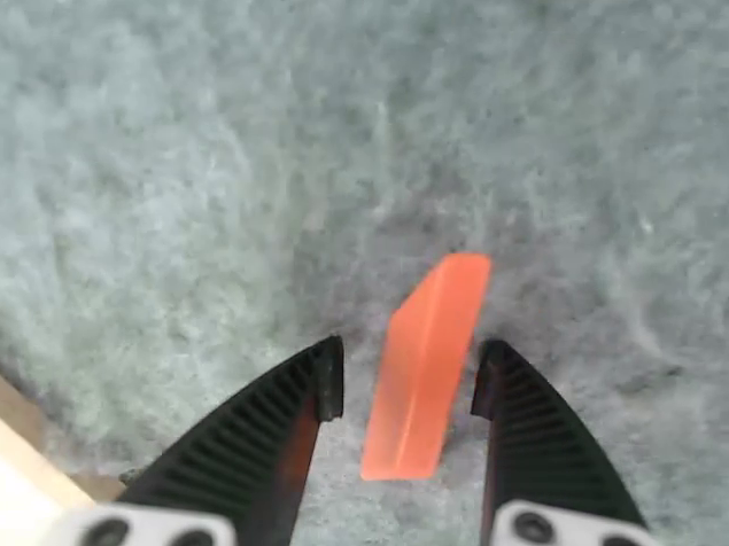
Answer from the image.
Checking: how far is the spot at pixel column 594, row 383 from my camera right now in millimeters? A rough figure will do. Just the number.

123

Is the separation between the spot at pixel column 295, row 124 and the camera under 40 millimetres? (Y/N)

N

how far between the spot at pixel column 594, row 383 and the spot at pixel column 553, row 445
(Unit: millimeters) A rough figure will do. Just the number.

37

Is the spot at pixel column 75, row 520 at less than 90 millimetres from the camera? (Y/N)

Y

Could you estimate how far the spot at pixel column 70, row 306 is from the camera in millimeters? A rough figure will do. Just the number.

120

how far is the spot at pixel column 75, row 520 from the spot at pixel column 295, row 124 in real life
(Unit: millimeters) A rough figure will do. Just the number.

74

